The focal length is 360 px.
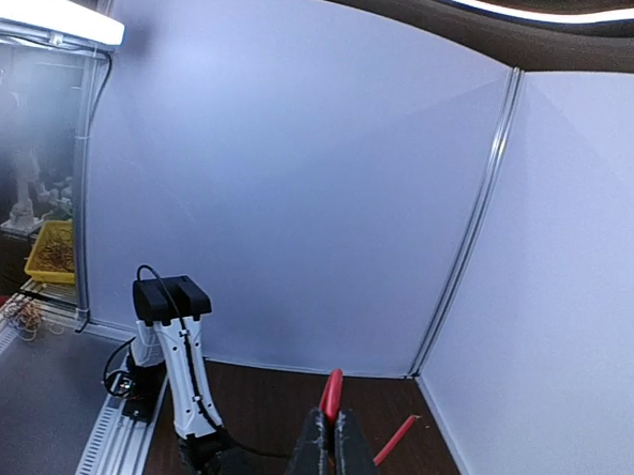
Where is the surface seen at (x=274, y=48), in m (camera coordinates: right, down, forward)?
(-0.093, -0.409, 0.712)

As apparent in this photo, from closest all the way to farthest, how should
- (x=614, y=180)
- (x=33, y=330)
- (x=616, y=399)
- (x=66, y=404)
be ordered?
(x=616, y=399) < (x=614, y=180) < (x=66, y=404) < (x=33, y=330)

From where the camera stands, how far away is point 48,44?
0.427 m

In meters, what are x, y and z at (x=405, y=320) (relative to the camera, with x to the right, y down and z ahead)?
(0.256, 0.242, 1.018)

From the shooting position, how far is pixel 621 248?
47.0 centimetres

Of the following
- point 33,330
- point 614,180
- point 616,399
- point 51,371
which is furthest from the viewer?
point 33,330

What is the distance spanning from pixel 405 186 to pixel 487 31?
2.474m

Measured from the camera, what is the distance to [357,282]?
37.32 inches

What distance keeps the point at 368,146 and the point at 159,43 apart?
0.537 metres

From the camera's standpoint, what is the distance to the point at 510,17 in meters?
2.216

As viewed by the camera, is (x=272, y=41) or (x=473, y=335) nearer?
(x=272, y=41)

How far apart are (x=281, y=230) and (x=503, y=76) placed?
0.697 meters

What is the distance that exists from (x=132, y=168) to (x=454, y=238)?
2.753ft

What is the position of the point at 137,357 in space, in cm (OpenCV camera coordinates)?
(-36.2, 24.3, 64.6)

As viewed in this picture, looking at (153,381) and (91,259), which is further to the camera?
(91,259)

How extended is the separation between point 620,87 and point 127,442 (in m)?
1.194

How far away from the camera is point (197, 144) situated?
76.7 cm

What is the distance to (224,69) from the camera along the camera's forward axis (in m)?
0.713

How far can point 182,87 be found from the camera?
715mm

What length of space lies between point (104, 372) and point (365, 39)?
1000 mm

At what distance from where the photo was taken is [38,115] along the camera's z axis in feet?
2.883

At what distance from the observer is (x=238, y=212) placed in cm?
83.8

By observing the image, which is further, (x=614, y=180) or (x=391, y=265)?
(x=391, y=265)
